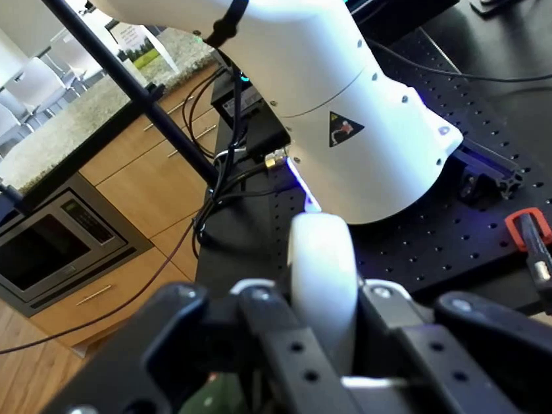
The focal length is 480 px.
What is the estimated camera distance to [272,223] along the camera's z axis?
67.9 centimetres

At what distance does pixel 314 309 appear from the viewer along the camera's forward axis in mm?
124

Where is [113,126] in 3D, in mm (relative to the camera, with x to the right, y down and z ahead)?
(-264, -132, 766)

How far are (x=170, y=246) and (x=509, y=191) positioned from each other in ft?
5.254

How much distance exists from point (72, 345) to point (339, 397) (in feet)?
7.837

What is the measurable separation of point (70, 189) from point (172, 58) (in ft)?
2.047

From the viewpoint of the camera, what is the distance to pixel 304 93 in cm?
45.8

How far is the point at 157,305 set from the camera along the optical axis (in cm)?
11.4

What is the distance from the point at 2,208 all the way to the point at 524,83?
748mm

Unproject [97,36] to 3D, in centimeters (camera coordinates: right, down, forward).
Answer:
(-26.0, -24.8, 68.6)

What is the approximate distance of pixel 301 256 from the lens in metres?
0.136

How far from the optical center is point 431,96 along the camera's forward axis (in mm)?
670

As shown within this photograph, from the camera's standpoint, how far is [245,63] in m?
0.461

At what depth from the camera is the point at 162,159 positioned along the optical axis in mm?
1722

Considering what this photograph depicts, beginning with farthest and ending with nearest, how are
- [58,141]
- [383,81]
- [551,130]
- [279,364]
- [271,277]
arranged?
[58,141] → [271,277] → [551,130] → [383,81] → [279,364]

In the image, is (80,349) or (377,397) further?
(80,349)

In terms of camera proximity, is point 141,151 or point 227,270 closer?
point 227,270

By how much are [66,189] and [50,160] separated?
0.142 meters

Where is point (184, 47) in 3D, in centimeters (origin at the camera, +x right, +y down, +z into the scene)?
(-34.0, -58.8, 177.4)

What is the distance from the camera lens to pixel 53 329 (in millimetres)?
2117

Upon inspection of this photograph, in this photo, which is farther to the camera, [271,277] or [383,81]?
[271,277]

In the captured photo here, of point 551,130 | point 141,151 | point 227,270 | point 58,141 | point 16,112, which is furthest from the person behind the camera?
point 16,112

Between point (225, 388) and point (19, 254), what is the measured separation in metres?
2.064
